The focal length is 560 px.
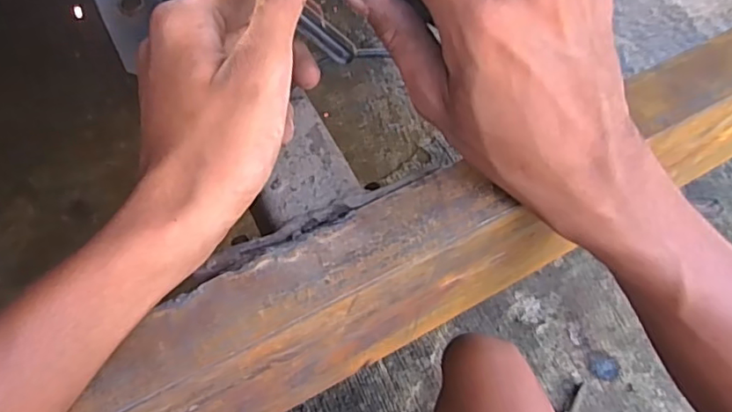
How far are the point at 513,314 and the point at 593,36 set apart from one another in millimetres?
847

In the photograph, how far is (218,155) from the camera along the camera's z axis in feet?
0.701

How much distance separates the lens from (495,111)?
0.243 m

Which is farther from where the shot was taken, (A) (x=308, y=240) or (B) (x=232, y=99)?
(A) (x=308, y=240)

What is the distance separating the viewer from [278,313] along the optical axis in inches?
9.44

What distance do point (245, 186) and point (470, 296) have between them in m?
0.219

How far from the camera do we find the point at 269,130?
22.2 cm

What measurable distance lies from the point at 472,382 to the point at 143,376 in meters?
0.502

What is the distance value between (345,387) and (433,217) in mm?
721

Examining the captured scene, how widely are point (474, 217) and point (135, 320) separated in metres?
0.162

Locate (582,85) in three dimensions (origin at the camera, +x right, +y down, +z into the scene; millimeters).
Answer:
(86, -47, 245)

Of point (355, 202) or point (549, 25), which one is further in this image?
point (355, 202)

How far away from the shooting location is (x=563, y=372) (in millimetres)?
990

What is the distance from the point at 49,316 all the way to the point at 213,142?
0.286ft

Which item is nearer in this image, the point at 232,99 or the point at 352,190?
the point at 232,99

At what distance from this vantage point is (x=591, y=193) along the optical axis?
260 mm

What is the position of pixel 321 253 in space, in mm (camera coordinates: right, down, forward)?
(-22, 23, 258)

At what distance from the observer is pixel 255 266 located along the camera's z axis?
0.252 meters

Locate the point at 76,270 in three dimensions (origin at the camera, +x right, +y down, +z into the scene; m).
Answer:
(-0.104, 0.023, 0.188)

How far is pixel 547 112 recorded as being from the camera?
0.243 metres

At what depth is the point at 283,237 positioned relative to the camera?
269 millimetres
